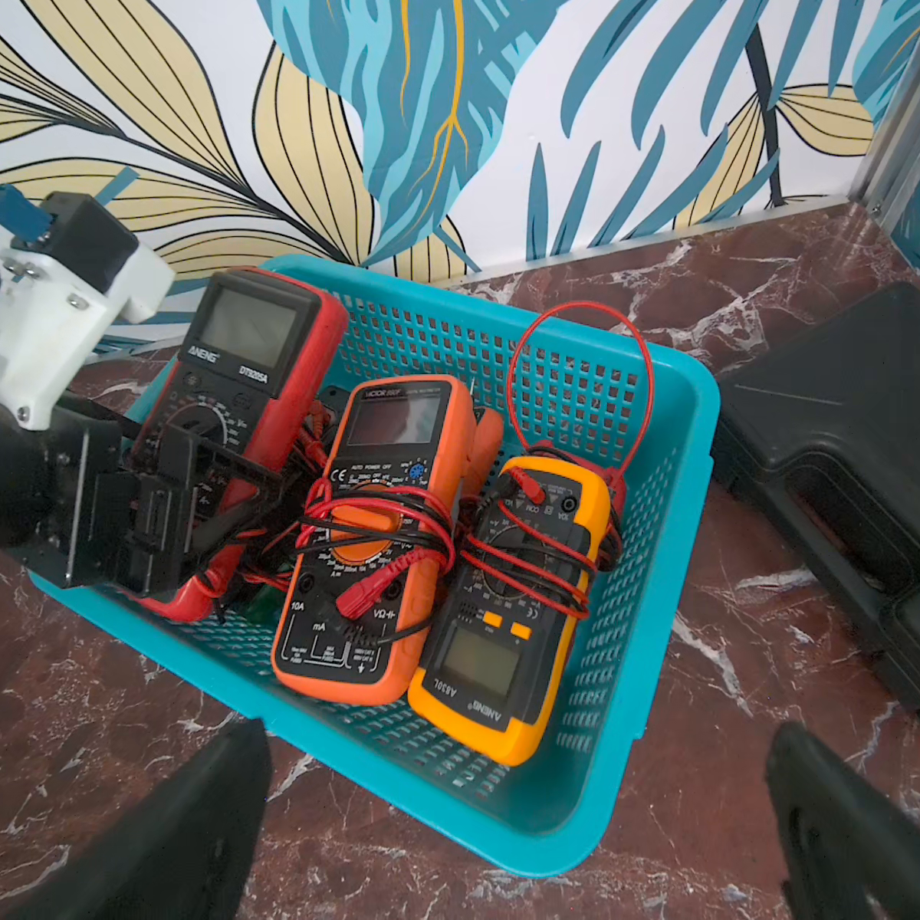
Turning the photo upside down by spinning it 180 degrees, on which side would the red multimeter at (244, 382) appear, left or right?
right

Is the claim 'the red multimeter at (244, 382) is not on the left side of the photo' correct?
no

